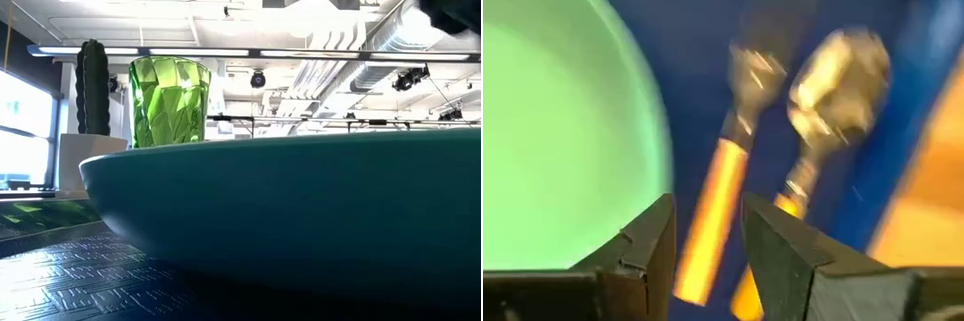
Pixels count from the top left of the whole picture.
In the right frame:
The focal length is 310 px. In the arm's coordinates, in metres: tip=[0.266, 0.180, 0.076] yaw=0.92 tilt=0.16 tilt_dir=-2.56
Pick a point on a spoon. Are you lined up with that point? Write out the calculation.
Spoon: at (839, 72)
Spot straight below the gripper: (720, 143)
Offset right in the image ~ 0.063 m
Offset up in the image ~ 0.043 m
Image right, in the arm's axes = (cos(yaw), sin(yaw)) = (cos(0.92), sin(0.92)) = (0.606, 0.796)
Image up, in the arm's axes = (-sin(yaw), cos(yaw)) = (-0.796, 0.606)
Move = offset right * image right + offset up * image up = 0.063 * (0.606, 0.796) + 0.043 * (-0.796, 0.606) = (0.004, 0.076) m
Goal = tip + move = (0.266, 0.180) + (0.004, 0.076) = (0.270, 0.256) m
Length of the move = sqrt(0.004**2 + 0.076**2) = 0.076 m
Lined up (within 0.02 m)? 0.076 >= 0.02, so no
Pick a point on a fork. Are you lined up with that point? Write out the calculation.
Fork: at (754, 63)
Spot straight below the gripper: (720, 143)
Offset right in the image ~ 0.017 m
Offset up in the image ~ 0.047 m
Image right, in the arm's axes = (cos(yaw), sin(yaw)) = (cos(0.92), sin(0.92)) = (0.606, 0.796)
Image up, in the arm's axes = (-sin(yaw), cos(yaw)) = (-0.796, 0.606)
Move = offset right * image right + offset up * image up = 0.017 * (0.606, 0.796) + 0.047 * (-0.796, 0.606) = (-0.027, 0.042) m
Goal = tip + move = (0.266, 0.180) + (-0.027, 0.042) = (0.239, 0.222) m
Length of the move = sqrt((-0.027)**2 + 0.042**2) = 0.050 m
Lined up (within 0.02 m)? 0.050 >= 0.02, so no
